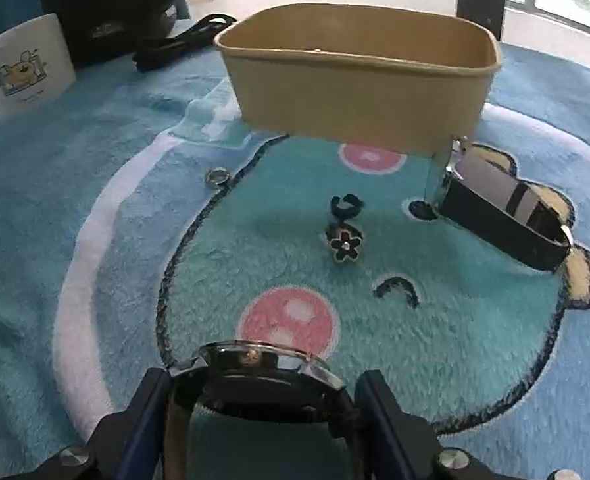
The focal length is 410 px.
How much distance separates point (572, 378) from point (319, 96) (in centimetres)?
17.1

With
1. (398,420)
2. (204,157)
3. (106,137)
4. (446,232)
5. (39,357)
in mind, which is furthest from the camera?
(106,137)

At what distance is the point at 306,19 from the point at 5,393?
293 mm

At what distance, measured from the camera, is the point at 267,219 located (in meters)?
0.179

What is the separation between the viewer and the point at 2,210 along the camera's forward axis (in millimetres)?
204

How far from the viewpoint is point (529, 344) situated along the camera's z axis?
125mm

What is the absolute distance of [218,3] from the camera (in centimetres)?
180.7

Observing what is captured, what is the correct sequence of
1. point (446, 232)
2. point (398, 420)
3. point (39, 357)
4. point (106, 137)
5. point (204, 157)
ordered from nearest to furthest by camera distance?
point (398, 420) → point (39, 357) → point (446, 232) → point (204, 157) → point (106, 137)

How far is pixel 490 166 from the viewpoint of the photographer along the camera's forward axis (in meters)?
0.177

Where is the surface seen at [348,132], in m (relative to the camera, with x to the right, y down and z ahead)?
(0.029, -0.058, 0.211)

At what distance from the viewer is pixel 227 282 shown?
155 mm

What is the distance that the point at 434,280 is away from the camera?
14.9 centimetres

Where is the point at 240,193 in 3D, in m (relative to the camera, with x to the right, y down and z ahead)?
(-0.026, -0.023, 0.193)

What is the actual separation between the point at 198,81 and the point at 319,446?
0.276 metres

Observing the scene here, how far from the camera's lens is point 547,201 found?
176 millimetres

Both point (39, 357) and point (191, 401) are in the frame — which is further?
point (39, 357)

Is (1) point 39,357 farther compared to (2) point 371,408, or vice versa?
(1) point 39,357

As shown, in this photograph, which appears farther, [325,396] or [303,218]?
[303,218]

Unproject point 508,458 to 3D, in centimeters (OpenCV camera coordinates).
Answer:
(6.8, 6.5, 9.8)

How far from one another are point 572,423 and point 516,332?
4.0 cm

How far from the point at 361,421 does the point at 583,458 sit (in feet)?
0.270

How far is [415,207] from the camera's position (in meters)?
0.179

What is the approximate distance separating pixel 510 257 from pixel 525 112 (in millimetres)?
147
